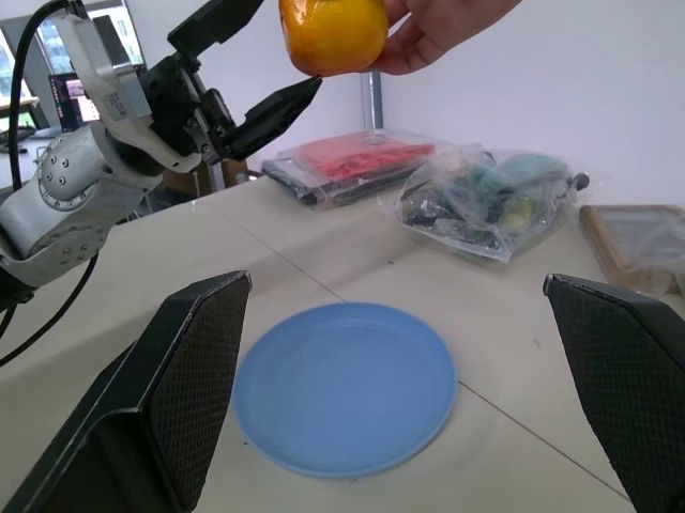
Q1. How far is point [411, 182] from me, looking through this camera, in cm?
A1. 61.7 centimeters

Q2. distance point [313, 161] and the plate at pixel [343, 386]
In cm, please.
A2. 52.0 centimeters

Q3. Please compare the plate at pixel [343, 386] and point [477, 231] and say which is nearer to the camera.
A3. The plate at pixel [343, 386]

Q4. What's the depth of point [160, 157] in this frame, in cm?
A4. 27.1 centimeters

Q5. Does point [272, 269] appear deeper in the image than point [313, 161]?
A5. No

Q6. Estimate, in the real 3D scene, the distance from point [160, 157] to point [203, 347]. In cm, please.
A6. 23.2 centimeters

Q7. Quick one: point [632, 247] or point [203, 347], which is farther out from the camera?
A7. Point [632, 247]

